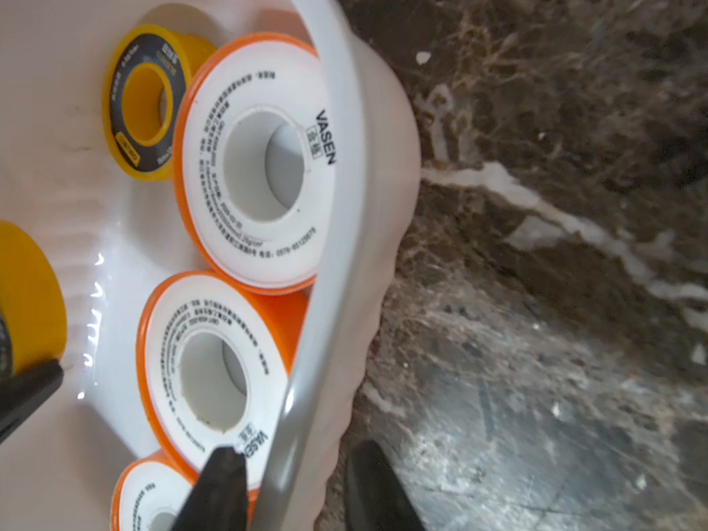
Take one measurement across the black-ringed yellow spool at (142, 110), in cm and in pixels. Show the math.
Actual span ~ 5.4 cm
Endpoints: (122, 168), (171, 31)
Apparent span = sqrt((171 - 122)**2 + (168 - 31)**2) = 145 px
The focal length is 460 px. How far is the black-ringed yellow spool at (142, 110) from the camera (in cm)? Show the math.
Distance = focal length * actual span / apparent span = 460 * 5.4 / 145 = 17.1 cm
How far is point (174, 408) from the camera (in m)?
0.168
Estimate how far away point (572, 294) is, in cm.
11.8
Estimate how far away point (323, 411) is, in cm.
9.0
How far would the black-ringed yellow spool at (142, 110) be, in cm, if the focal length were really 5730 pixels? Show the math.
Distance = focal length * actual span / apparent span = 5730 * 5.4 / 145 = 213.4 cm
